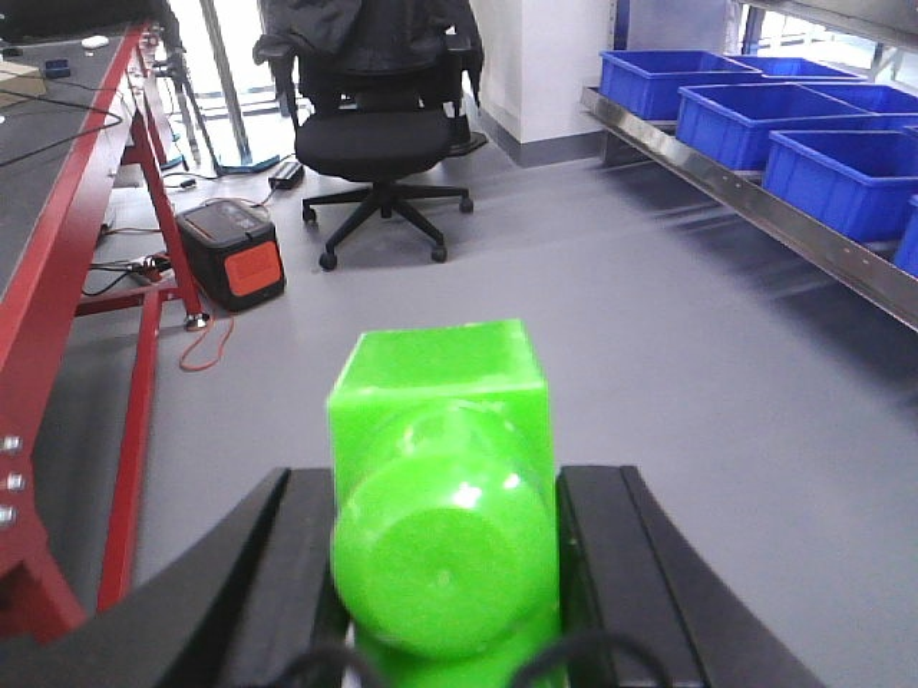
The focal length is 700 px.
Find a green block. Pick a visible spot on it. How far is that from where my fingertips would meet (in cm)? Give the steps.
Where the fingertips would meet: pixel (439, 488), depth ≈ 12.0 cm
Green block: pixel (436, 432), depth ≈ 9.5 cm
Ahead = object depth - fingertip depth = 9.5 - 12.0 = -2.5 cm
Right of the fingertips ≈ 0.0 cm
Down from the fingertips ≈ -1.4 cm
Distance = √(ahead² + right² + down²) = √((-2.5)² + 0.0² + (-1.4)²) = 2.9 cm
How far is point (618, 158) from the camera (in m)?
3.04
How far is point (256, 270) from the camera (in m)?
2.22
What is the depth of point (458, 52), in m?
2.25
